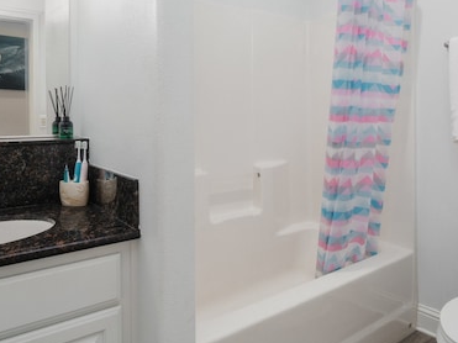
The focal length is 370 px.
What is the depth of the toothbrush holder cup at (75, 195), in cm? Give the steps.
Endpoints: (59, 193), (89, 193)
Physical size ≈ 12.2 cm
Size in pixels = 89 - 59 = 30 px
Depth = focal length · physical size / size in pixels = 370 · 12.2 / 30 = 150.5 cm
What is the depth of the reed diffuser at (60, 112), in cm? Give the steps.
Endpoints: (60, 85), (61, 139)
Physical size ≈ 24.6 cm
Size in pixels = √((61 - 60)² + (139 - 85)²) = 54 px
Depth = focal length · physical size / size in pixels = 370 · 24.6 / 54 = 168.6 cm
